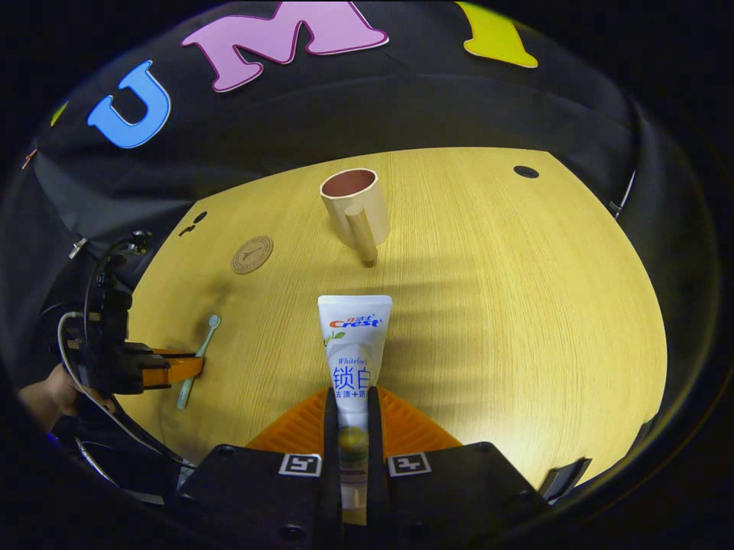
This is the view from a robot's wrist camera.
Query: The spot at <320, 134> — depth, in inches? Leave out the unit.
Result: 18.7
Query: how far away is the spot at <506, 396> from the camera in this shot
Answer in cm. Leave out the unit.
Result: 18.8
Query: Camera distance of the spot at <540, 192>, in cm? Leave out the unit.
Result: 35.3
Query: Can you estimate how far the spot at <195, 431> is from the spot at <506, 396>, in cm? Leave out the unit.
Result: 41.0
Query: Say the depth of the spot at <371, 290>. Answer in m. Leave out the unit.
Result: 0.307
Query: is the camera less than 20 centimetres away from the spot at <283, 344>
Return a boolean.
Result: False
